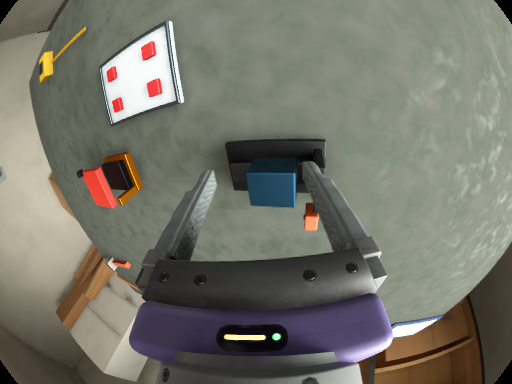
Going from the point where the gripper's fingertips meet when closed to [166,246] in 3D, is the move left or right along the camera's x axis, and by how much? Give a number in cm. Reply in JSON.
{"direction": "left", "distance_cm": 4.8}

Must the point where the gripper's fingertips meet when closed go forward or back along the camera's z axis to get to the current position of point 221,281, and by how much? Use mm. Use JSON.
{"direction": "back", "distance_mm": 112}

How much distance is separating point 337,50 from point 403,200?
0.247 metres

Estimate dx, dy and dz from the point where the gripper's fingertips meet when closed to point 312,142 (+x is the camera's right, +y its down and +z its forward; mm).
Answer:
(70, -46, 55)

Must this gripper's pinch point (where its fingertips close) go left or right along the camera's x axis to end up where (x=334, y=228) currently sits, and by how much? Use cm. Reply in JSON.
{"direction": "right", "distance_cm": 3.9}

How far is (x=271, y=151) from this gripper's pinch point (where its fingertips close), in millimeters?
87

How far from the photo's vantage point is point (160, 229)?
0.446 metres

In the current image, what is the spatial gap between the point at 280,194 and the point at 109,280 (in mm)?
2670

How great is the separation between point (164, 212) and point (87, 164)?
341 millimetres

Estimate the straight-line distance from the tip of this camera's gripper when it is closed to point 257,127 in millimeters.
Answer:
104

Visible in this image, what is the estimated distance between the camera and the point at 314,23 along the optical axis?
5.79 inches

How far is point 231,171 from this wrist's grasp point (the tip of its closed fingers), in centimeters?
11.7

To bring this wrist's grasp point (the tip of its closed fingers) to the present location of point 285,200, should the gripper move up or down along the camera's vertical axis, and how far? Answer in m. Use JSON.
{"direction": "down", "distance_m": 0.027}

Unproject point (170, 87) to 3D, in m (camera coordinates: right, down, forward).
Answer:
(-0.129, -0.157, 0.226)

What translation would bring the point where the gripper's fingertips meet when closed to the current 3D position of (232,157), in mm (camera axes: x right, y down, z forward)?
(-36, -33, 96)

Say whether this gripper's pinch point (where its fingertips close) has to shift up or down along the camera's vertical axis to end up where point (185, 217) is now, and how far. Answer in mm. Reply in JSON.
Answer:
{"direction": "down", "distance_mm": 32}

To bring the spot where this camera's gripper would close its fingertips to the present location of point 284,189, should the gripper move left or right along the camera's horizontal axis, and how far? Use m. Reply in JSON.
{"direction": "right", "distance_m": 0.029}

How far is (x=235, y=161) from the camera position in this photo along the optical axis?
25.6 cm

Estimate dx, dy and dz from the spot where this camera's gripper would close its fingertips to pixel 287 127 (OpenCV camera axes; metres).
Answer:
(0.039, -0.069, 0.065)

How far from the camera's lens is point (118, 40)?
191 mm
